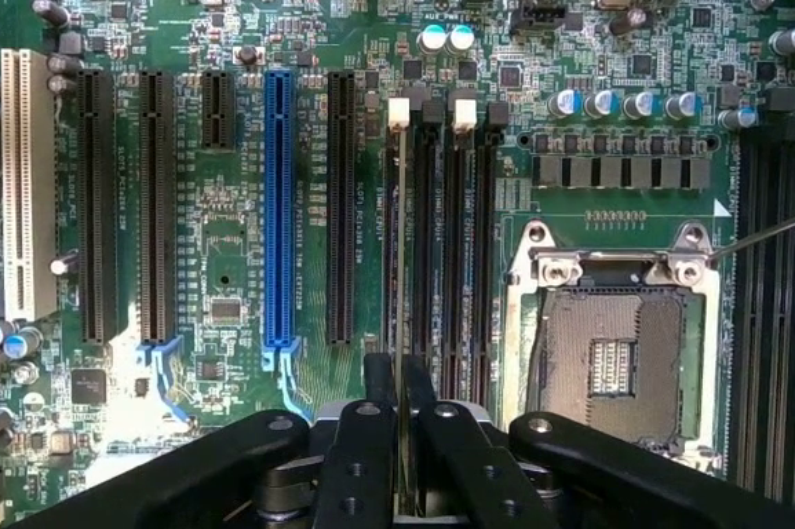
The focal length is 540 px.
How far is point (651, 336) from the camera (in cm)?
18.8
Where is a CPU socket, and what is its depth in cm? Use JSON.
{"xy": [616, 346], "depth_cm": 18.8}
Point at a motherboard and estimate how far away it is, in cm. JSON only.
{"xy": [232, 36], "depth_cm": 18.3}
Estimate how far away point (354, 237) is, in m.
0.186
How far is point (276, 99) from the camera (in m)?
0.176
